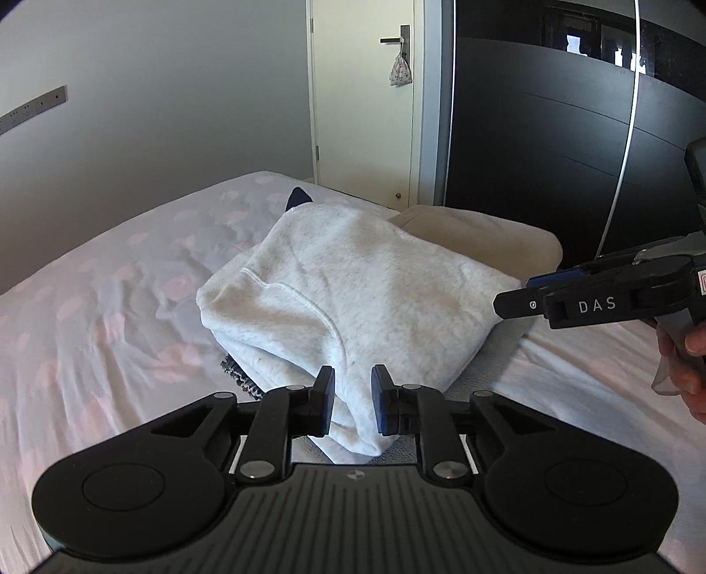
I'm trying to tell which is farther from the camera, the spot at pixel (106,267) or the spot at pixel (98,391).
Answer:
The spot at pixel (106,267) is further away.
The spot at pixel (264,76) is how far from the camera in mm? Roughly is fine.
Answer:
Somewhere near 1580 mm.
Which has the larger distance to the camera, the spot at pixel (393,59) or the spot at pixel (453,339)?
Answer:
The spot at pixel (393,59) is more distant.
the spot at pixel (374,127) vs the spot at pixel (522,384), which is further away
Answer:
That's the spot at pixel (374,127).
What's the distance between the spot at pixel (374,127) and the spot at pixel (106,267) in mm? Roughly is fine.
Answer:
approx 1587 mm
